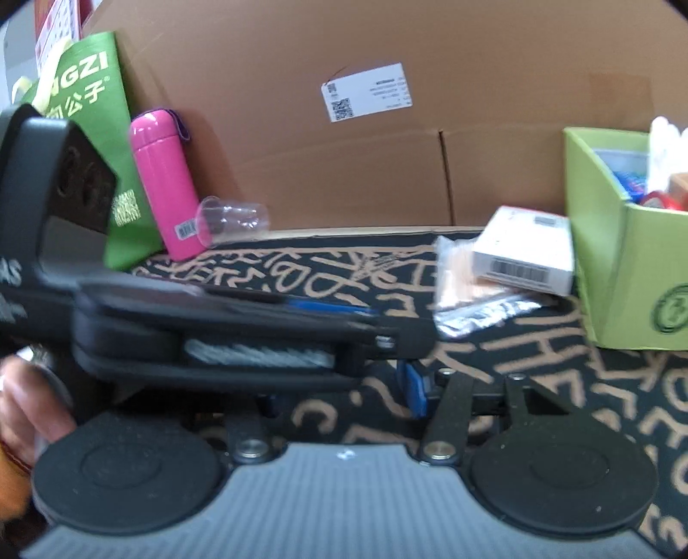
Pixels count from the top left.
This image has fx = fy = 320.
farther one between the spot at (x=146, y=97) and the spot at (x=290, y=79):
The spot at (x=146, y=97)
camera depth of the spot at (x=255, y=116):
305 millimetres
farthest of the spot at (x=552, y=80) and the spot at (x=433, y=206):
The spot at (x=433, y=206)
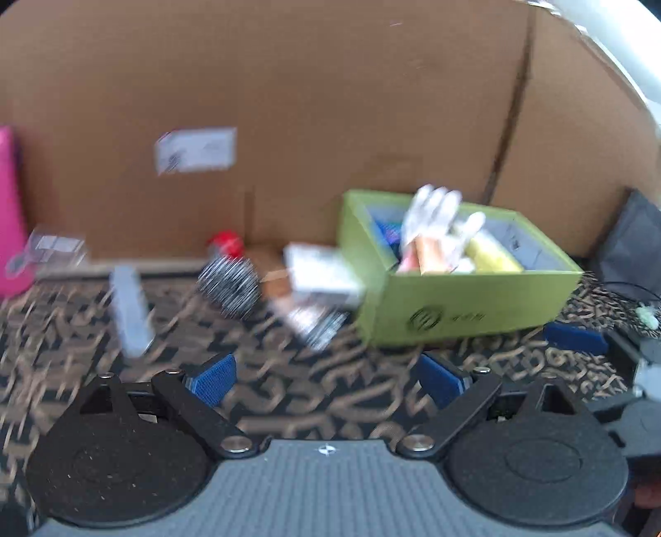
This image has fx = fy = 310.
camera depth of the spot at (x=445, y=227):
350 millimetres
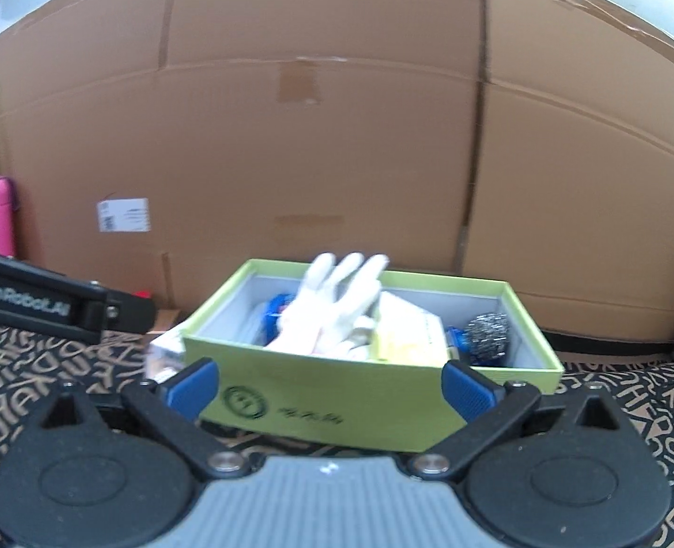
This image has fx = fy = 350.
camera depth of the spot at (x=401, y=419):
232 millimetres
